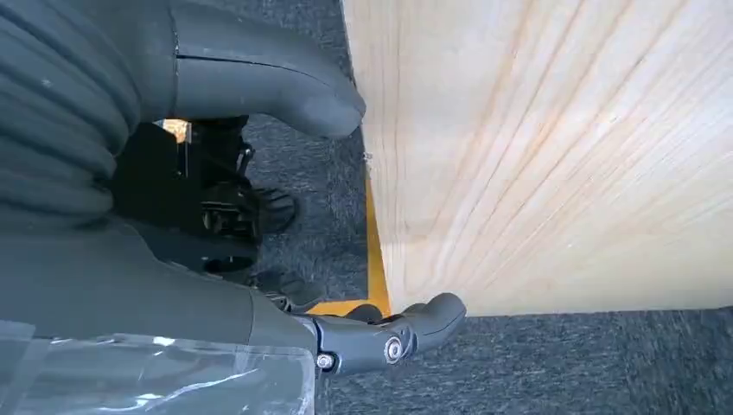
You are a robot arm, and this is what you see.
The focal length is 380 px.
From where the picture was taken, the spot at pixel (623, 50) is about 4.3 inches away.
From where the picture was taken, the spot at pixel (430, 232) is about 10.3 inches away.
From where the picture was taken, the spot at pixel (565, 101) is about 5.2 inches away.
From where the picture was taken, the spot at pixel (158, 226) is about 11.2 inches away.
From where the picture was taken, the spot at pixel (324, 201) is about 34.5 inches away.
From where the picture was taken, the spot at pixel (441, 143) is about 6.1 inches away.
